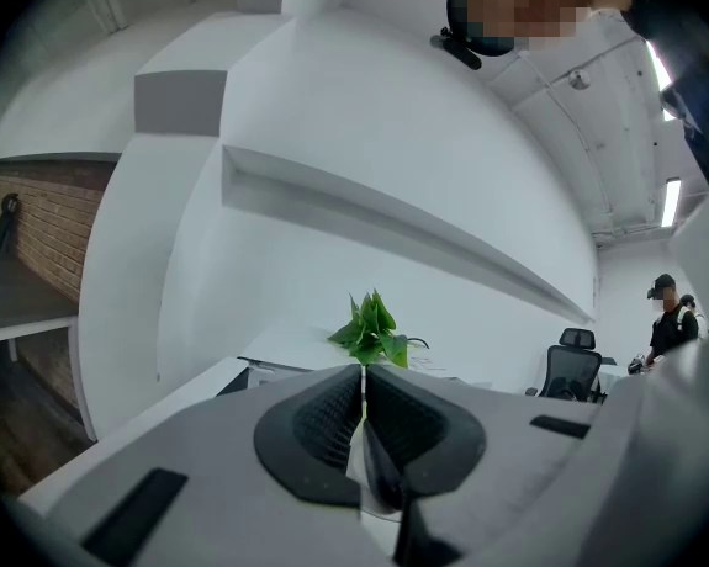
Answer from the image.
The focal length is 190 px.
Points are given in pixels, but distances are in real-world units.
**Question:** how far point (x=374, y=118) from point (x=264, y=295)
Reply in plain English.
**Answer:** Estimated: 767mm.

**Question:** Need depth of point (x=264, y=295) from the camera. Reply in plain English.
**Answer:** Somewhere near 621mm.

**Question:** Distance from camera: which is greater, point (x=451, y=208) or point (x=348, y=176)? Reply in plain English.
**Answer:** That would be point (x=451, y=208).

